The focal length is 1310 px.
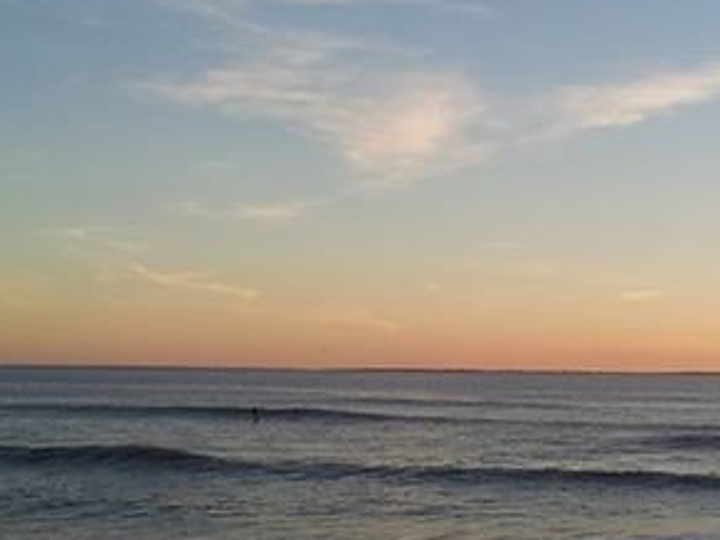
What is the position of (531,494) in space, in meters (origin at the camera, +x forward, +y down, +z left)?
(38.97, 6.78, -5.14)

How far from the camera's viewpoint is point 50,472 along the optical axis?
46.3 m

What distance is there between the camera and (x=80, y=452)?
175 feet

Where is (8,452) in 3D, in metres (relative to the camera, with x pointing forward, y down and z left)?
(53.50, 7.21, 13.50)

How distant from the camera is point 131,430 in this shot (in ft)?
229

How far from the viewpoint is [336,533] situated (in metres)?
30.3

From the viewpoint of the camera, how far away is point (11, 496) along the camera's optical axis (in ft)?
124

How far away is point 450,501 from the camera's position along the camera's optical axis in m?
36.5

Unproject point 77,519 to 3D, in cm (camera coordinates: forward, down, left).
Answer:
(3304, 611, 678)

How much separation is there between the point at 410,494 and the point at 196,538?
10383 millimetres

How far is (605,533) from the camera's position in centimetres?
2999

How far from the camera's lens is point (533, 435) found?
68794 millimetres

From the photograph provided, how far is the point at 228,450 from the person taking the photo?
5685 cm
